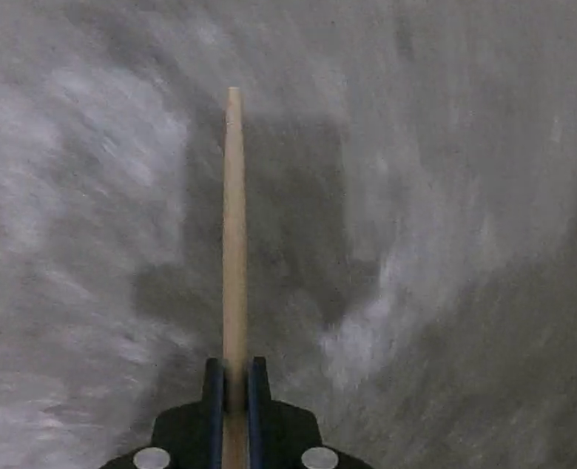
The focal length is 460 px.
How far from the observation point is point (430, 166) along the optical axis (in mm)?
207

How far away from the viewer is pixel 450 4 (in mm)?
222

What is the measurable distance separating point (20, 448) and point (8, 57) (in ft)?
0.562

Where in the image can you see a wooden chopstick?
(234, 235)

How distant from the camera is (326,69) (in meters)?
0.201

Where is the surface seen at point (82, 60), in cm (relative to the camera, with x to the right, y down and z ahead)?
(-8.8, -7.8, 17.4)

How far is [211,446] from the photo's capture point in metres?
0.085

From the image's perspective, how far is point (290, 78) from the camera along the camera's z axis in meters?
0.197

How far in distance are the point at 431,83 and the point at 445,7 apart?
0.178 ft

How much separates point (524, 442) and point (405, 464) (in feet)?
0.237

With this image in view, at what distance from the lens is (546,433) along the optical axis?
0.199 m

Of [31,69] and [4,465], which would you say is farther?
[31,69]

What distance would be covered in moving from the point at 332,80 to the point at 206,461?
0.561ft

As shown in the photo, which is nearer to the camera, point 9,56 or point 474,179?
point 9,56

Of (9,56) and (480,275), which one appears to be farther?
(480,275)

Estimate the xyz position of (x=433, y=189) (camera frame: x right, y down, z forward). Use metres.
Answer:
(0.069, -0.022, 0.206)

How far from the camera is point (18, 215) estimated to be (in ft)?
0.525

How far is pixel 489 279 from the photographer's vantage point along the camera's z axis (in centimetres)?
20.9
